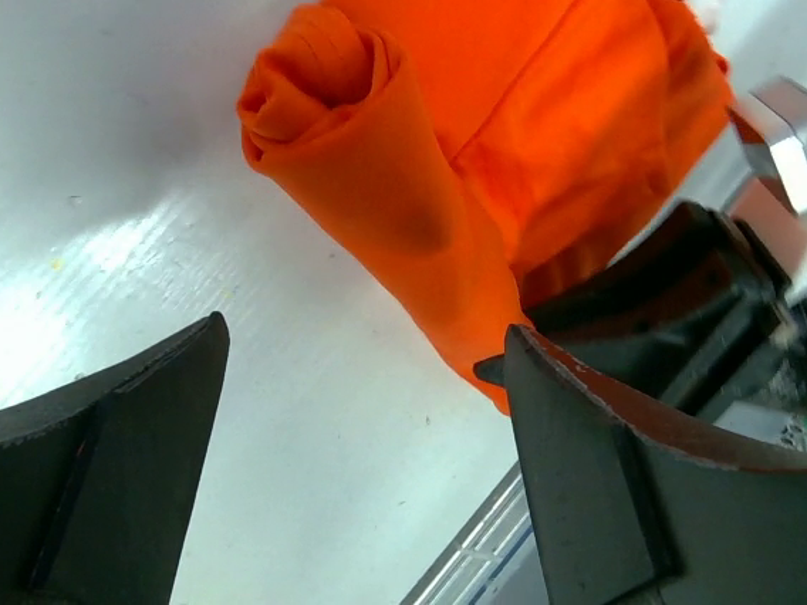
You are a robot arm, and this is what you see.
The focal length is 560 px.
Q: lateral offset of the fabric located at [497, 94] from the end effector's fingertips.
49 millimetres to the right
Report the distance the fabric lies ahead of the fingertips along the gripper's heading.
115 millimetres
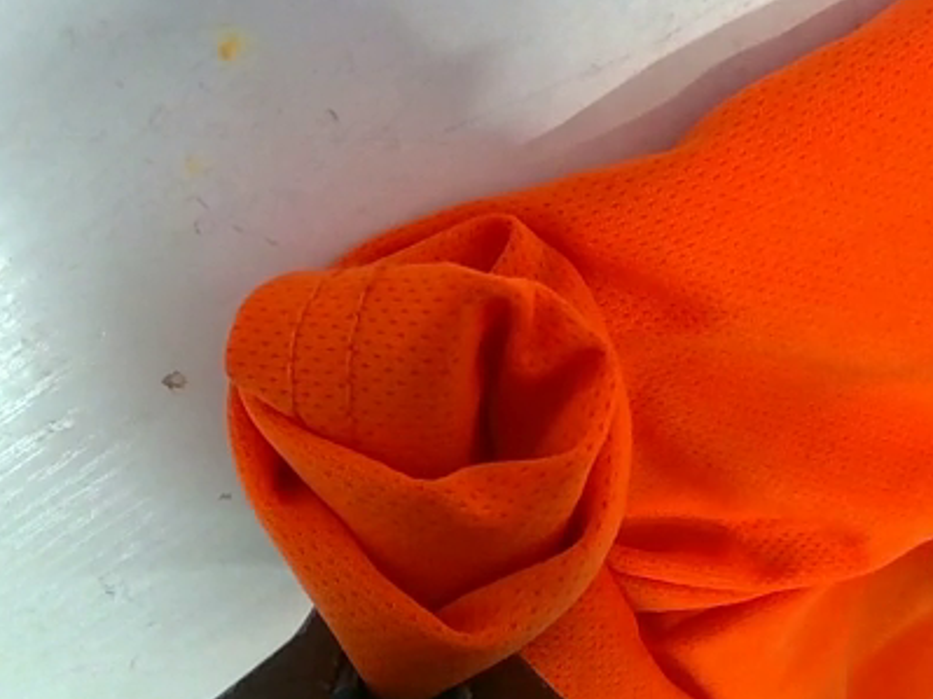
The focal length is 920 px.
Q: lateral offset of the fabric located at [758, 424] from the end effector's fingertips.
52 millimetres to the right
Report the distance the fabric lies ahead of the fingertips along the gripper's heading.
15 millimetres
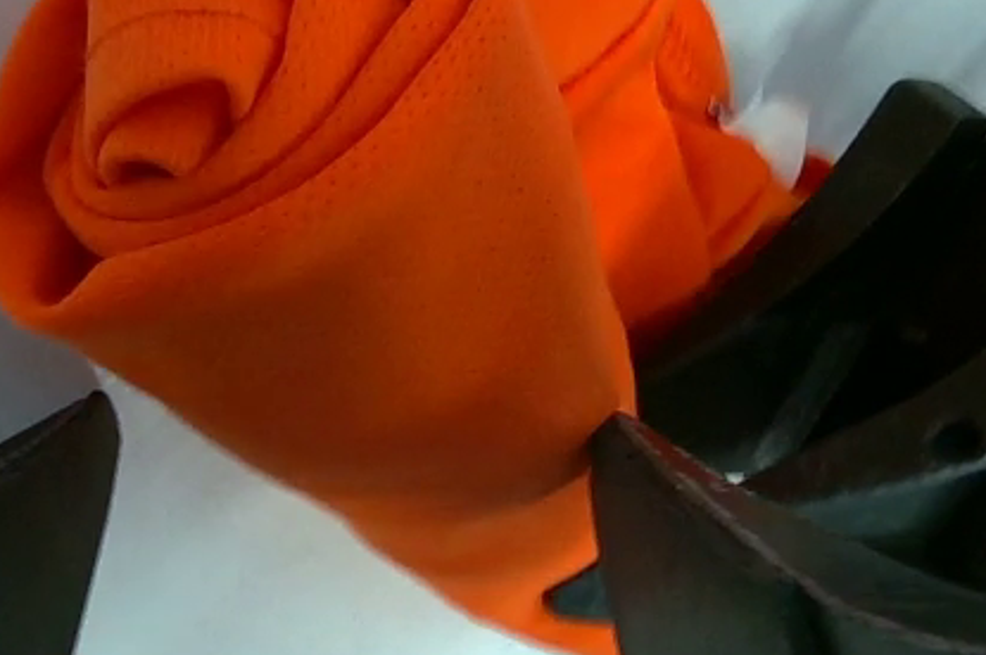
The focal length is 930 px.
Q: lateral offset of the fabric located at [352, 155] from the end effector's fingertips.
2 millimetres to the right
